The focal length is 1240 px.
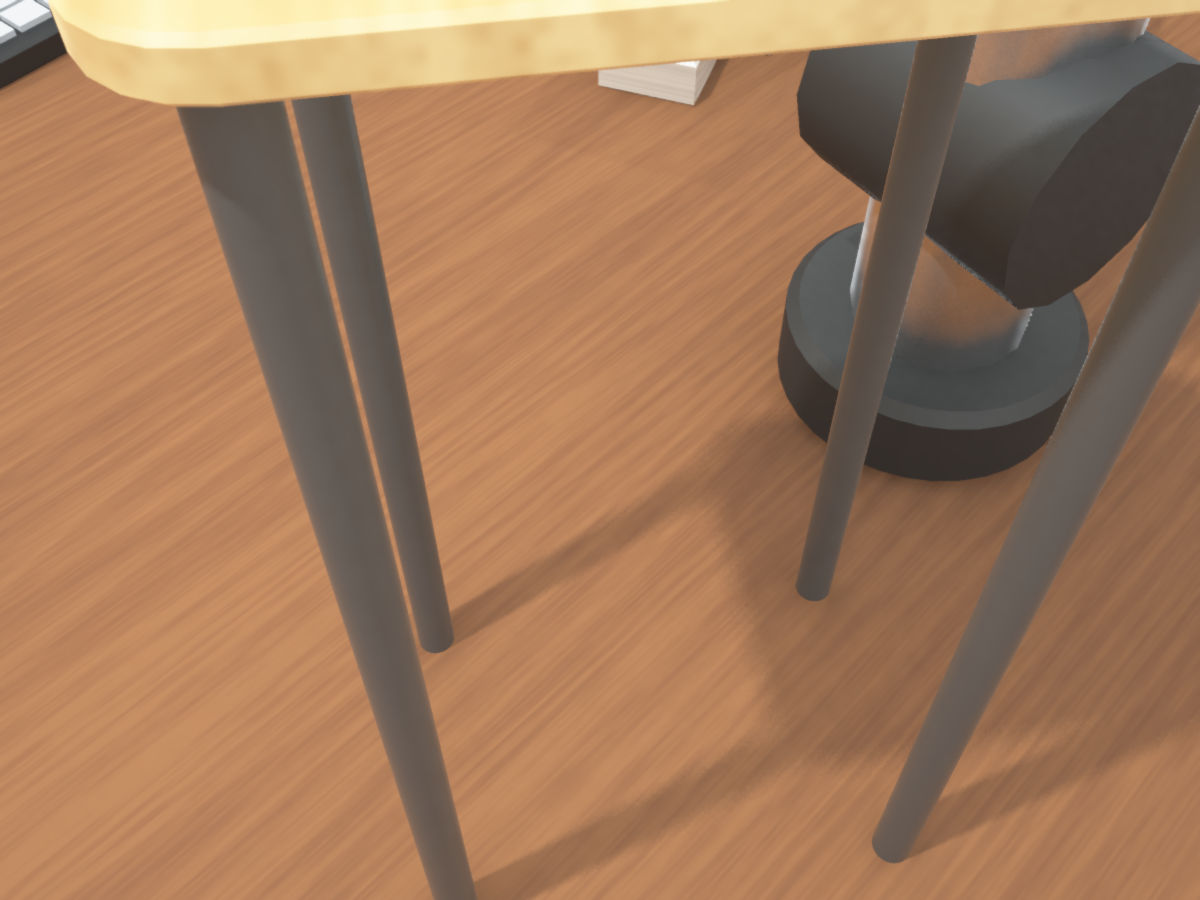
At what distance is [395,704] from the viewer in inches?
8.79

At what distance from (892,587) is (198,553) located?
0.222 metres

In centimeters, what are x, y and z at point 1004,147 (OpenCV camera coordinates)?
(10.3, -7.7, 31.7)

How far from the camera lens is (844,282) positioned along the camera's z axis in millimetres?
425

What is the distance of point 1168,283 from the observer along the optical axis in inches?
6.57

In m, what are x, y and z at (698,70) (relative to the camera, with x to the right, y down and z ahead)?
(0.042, -0.163, 0.532)

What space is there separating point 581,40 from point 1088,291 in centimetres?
40.1

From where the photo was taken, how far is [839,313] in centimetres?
41.6

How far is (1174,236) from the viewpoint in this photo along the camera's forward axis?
162mm

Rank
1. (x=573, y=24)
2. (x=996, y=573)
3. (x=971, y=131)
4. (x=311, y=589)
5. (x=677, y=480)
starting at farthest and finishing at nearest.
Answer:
1. (x=677, y=480)
2. (x=311, y=589)
3. (x=971, y=131)
4. (x=996, y=573)
5. (x=573, y=24)

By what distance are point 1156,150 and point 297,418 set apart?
271 mm

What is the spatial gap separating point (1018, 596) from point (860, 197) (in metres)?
0.307

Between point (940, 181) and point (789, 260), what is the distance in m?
0.150

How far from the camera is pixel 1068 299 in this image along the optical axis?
42.0 centimetres

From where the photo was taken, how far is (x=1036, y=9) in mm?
122

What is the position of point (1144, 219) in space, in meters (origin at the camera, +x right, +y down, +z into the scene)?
(0.160, -0.068, 0.364)

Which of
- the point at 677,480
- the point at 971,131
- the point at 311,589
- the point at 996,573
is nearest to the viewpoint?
the point at 996,573

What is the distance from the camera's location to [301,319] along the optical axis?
14.7cm

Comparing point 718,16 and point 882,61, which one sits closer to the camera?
point 718,16

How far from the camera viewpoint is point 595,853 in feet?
1.109

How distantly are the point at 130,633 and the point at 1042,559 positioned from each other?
10.93 inches

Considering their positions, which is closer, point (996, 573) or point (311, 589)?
point (996, 573)

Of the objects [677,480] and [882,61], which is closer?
[882,61]
